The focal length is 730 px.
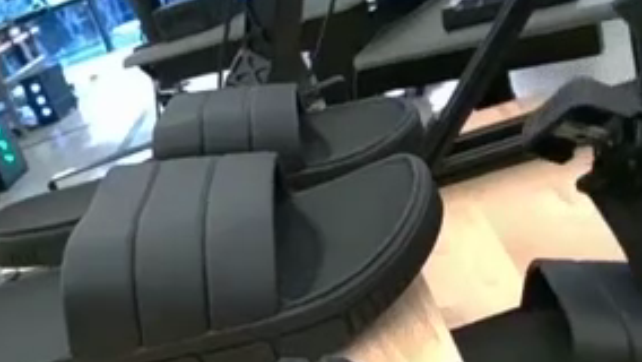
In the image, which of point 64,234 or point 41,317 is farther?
point 64,234

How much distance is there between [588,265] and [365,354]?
0.20 m

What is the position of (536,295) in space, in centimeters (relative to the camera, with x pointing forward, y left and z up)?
(43.1, -12.2, -6.6)

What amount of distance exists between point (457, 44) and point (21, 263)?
66.2 cm

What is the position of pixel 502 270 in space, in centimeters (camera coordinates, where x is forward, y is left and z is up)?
(55.6, -13.3, -6.7)

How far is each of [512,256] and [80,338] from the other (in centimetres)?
40.2

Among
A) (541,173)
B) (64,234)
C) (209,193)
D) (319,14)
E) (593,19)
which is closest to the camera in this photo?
(209,193)

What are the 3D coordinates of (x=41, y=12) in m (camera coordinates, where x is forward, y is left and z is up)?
(4.802, 1.859, 1.117)

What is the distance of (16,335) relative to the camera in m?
0.27

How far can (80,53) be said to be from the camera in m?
4.94

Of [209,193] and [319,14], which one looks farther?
[319,14]

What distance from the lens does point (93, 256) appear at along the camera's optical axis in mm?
242

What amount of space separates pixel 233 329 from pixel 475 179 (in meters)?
0.51

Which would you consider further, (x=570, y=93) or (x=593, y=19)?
(x=593, y=19)

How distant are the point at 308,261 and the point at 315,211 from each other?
3.7cm

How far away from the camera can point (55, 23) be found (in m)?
4.85

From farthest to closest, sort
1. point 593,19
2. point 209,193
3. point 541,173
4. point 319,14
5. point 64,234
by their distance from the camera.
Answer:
point 319,14
point 593,19
point 541,173
point 64,234
point 209,193

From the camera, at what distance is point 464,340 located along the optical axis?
1.432 feet

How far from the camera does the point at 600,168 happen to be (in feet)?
1.28

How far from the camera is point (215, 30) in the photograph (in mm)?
1108

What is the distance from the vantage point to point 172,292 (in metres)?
0.24

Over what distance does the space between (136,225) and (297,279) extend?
0.06m

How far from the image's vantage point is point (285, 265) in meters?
0.27
